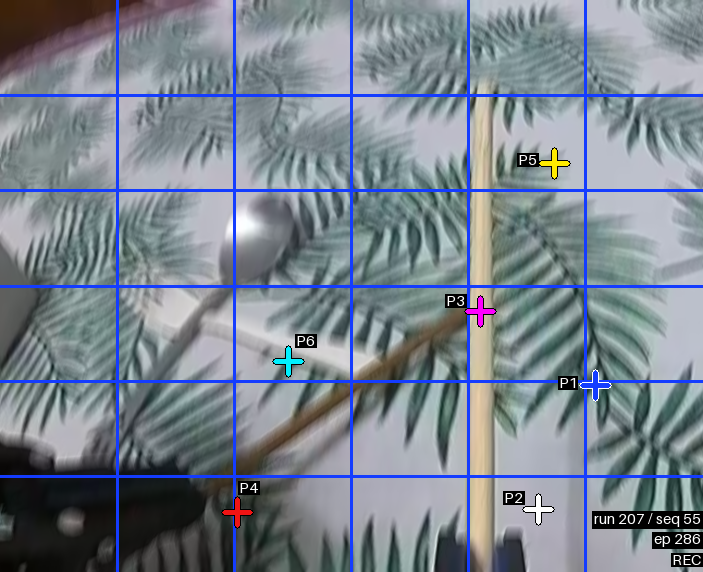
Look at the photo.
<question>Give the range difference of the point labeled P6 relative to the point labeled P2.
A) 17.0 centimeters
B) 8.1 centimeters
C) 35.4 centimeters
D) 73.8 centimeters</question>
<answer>B</answer>
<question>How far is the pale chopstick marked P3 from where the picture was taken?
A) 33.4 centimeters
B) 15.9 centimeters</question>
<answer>B</answer>
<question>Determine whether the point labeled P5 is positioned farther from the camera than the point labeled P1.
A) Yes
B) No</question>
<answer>A</answer>
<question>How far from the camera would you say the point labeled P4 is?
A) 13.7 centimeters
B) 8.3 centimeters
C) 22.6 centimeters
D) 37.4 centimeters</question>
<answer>C</answer>
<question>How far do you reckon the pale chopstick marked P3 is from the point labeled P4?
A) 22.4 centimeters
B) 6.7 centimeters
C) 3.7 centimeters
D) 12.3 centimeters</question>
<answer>D</answer>
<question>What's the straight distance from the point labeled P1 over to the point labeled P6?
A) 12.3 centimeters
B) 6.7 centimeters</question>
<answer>A</answer>
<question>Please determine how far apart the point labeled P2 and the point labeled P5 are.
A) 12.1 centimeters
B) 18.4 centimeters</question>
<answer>B</answer>
